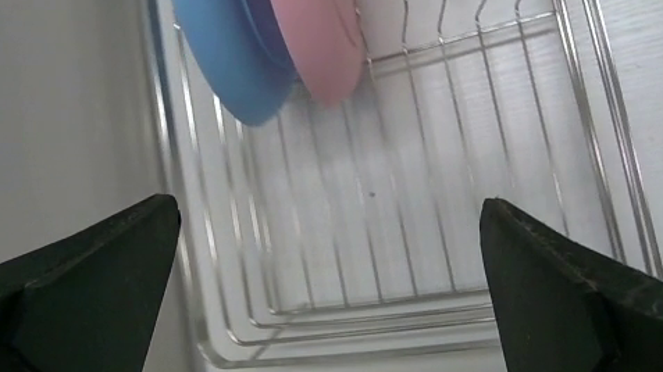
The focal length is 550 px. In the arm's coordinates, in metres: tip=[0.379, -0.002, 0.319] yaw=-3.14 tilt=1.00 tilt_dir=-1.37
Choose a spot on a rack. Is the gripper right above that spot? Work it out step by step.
Rack: pixel (330, 247)
Going straight down, the gripper lands at: (457, 199)
Gap right in the picture ~ -0.113 m
Gap up in the picture ~ -0.043 m
Picture right, in the arm's axes = (cos(yaw), sin(yaw)) = (cos(-3.14), sin(-3.14)) = (-1.000, -0.002)
Picture up, in the arm's axes = (-sin(yaw), cos(yaw)) = (0.002, -1.000)
Move = gap right * picture right + gap up * picture up = -0.113 * (-1.000, -0.002) + (-0.043) * (0.002, -1.000) = (0.113, 0.043) m
Target = tip + move = (0.379, -0.002) + (0.113, 0.043) = (0.492, 0.041) m
Length of the move = sqrt(0.113**2 + 0.043**2) = 0.121 m
Lined up (within 0.02 m)? 0.121 >= 0.02, so no
